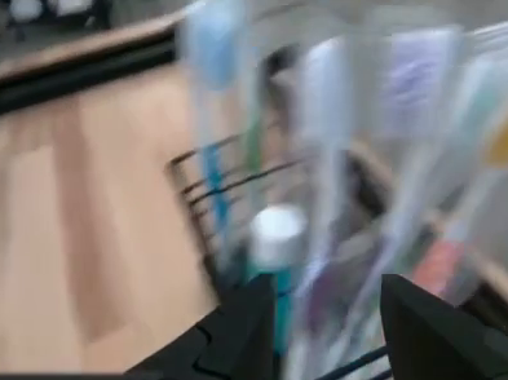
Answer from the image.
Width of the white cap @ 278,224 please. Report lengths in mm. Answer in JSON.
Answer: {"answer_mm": 24}
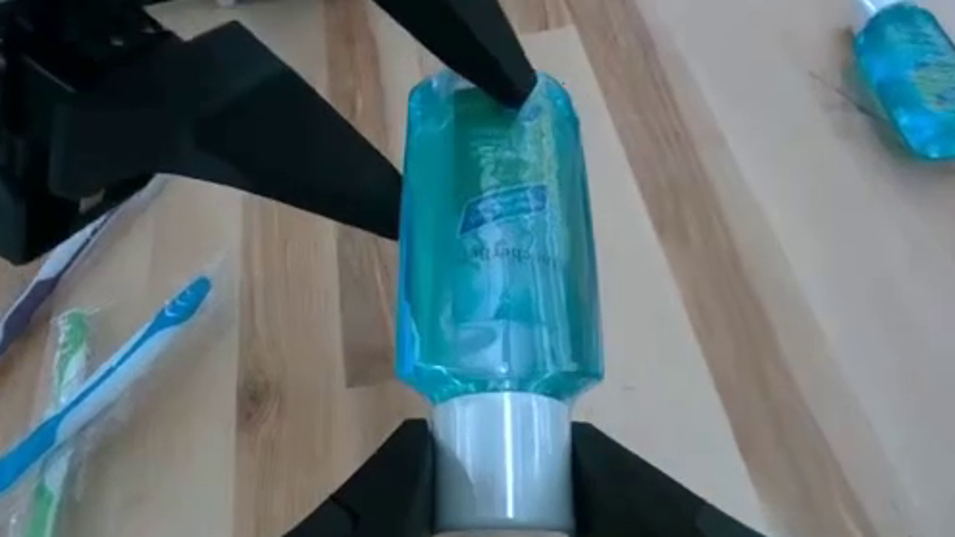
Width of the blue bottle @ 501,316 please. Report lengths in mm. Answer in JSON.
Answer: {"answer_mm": 34}
